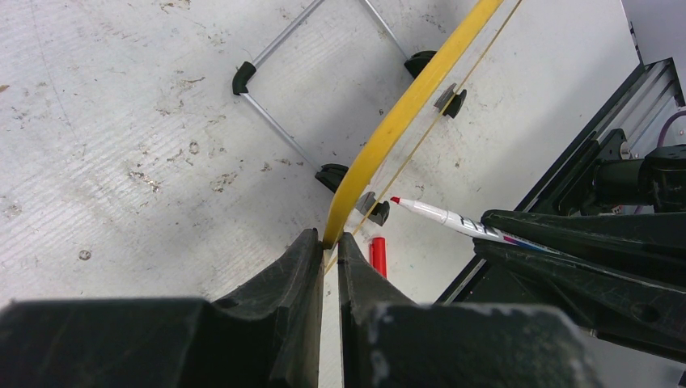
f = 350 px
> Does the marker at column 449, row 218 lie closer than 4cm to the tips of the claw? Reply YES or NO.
NO
